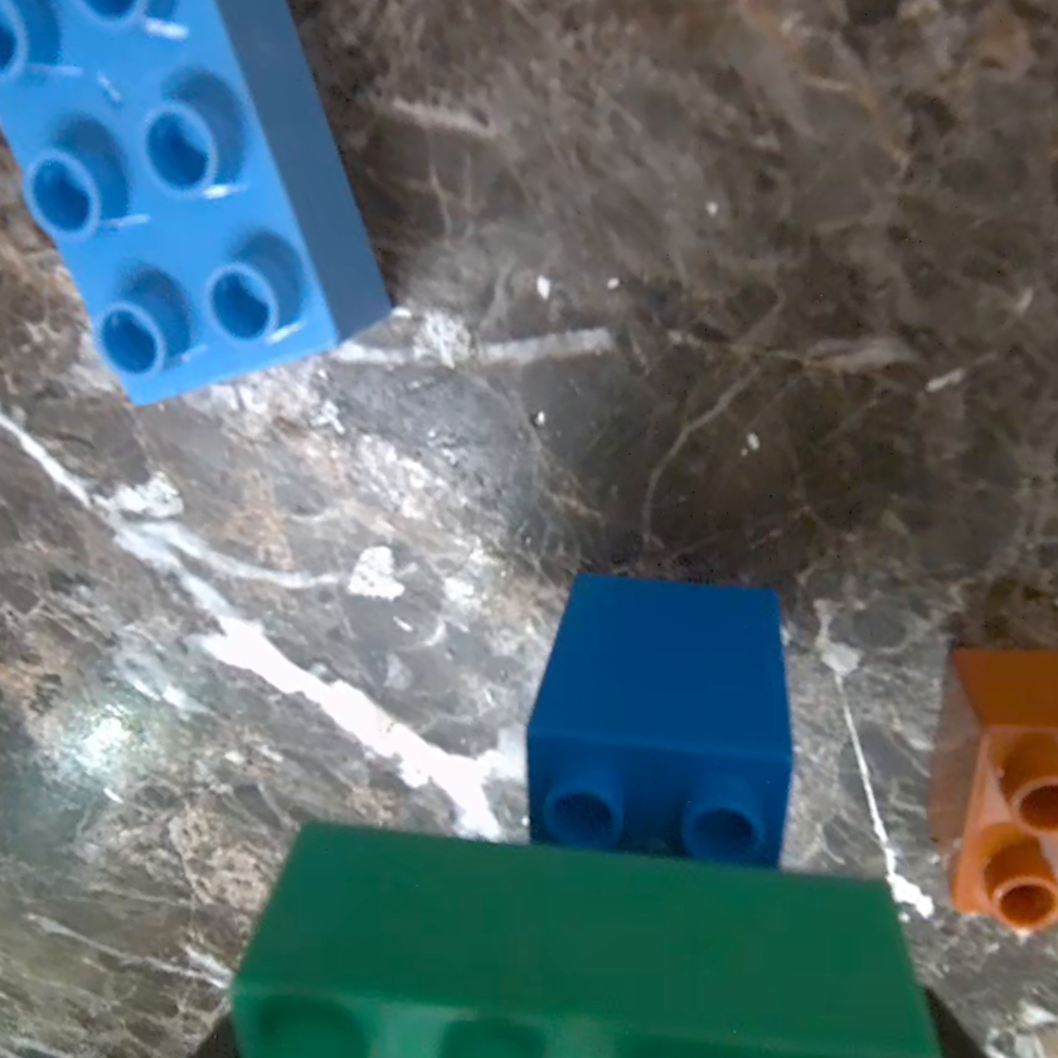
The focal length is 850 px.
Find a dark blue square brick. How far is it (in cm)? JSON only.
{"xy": [663, 714], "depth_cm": 10.5}
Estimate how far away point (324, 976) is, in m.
0.08
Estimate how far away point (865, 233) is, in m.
0.11
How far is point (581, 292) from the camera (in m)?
0.12
